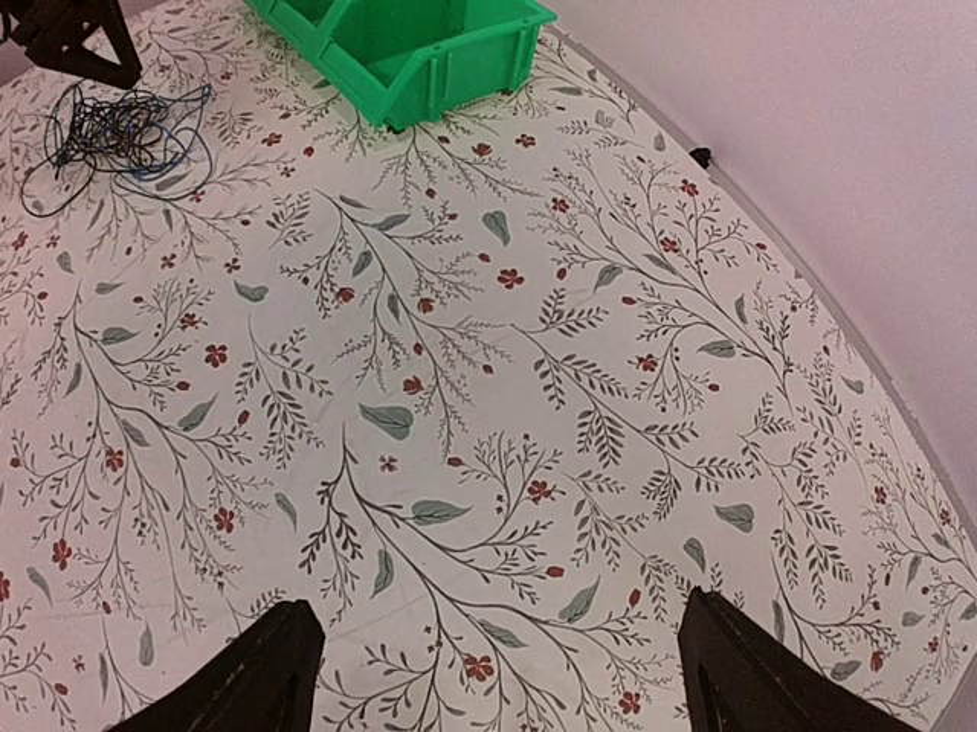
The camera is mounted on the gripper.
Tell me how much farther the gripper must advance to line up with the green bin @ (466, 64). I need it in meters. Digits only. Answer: 0.373
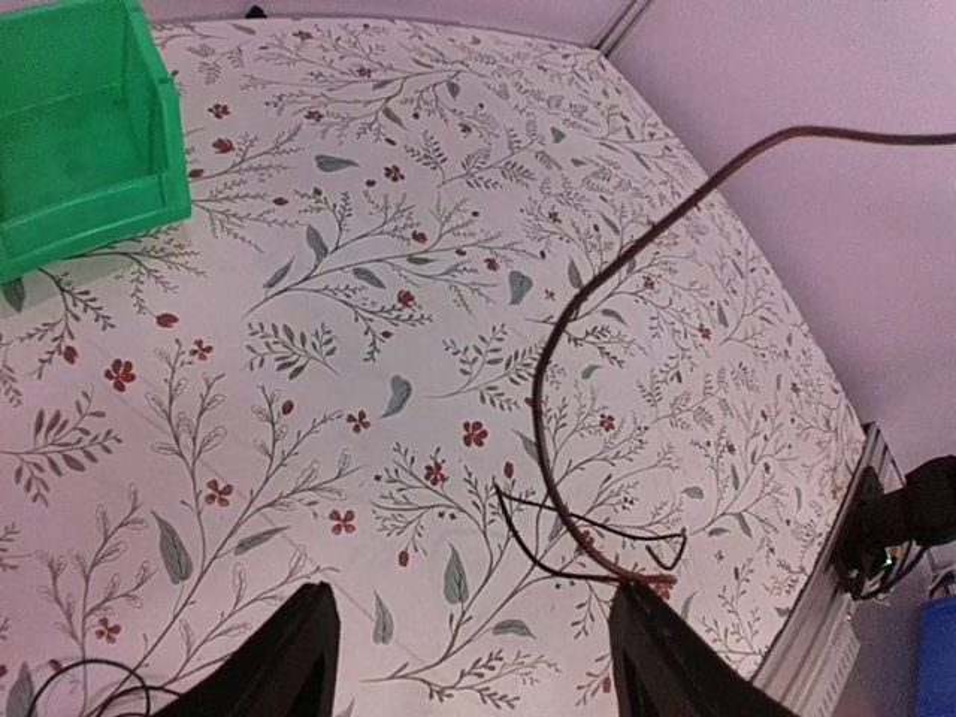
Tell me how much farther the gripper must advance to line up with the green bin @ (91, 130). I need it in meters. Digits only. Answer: 0.232
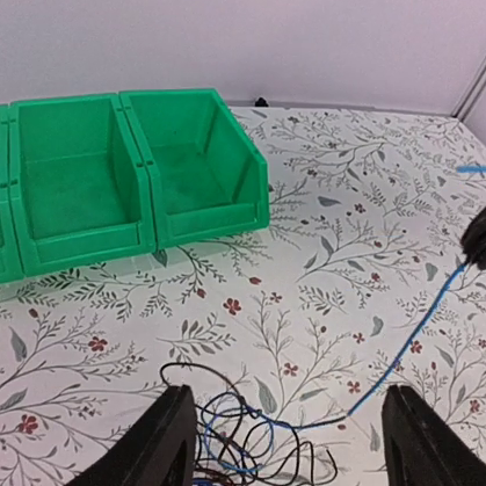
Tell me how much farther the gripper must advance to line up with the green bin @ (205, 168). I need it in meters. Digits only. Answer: 0.381
